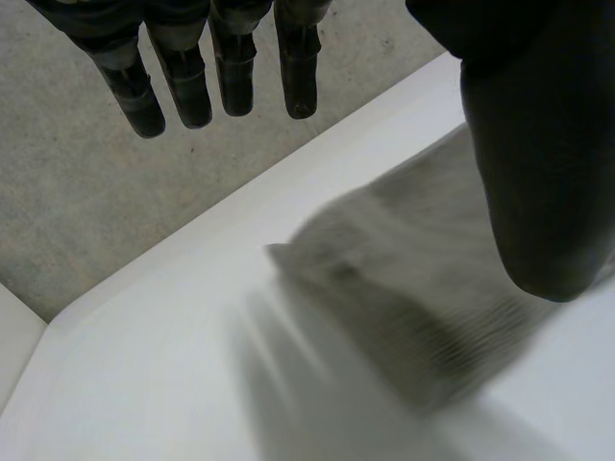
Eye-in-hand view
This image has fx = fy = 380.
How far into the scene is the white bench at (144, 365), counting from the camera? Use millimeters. 341 mm
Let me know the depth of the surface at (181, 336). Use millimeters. 352 mm
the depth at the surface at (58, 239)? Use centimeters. 60.2 cm
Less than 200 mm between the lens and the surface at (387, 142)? No
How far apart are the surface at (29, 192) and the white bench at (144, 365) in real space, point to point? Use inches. 15.9 in
